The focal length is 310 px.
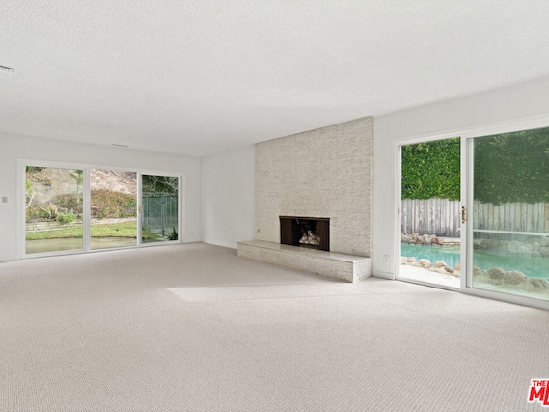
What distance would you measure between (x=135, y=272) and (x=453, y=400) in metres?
4.33

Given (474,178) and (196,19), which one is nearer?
(196,19)

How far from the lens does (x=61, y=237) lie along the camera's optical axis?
629cm

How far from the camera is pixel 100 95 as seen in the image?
357 cm

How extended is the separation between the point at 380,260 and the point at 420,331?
6.44 feet

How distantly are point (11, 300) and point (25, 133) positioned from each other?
3.72 metres

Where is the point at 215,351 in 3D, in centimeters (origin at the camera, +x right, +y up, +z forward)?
(-43, -105, 221)

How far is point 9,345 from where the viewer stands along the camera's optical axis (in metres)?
2.25

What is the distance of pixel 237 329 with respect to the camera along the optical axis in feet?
8.55

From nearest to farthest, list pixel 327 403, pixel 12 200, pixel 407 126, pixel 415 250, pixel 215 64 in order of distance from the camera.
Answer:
pixel 327 403, pixel 215 64, pixel 407 126, pixel 12 200, pixel 415 250

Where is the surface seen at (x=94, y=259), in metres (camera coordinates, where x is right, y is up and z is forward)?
(-3.45, -1.01, 5.77)

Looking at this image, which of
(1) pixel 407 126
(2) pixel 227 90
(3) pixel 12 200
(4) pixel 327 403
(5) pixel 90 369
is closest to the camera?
(4) pixel 327 403

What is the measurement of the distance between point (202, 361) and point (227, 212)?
5622mm

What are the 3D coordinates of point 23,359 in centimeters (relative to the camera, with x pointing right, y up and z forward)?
(-172, -105, 205)

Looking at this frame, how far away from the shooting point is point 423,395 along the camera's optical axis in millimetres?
1760

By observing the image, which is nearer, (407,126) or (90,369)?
(90,369)

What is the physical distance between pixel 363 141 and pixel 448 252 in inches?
153

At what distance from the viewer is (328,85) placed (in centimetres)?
339

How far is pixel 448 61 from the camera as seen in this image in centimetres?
283

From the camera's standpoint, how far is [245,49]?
8.45ft

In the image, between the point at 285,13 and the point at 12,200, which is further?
the point at 12,200

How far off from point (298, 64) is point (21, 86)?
9.90 ft

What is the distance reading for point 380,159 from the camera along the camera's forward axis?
4537 millimetres
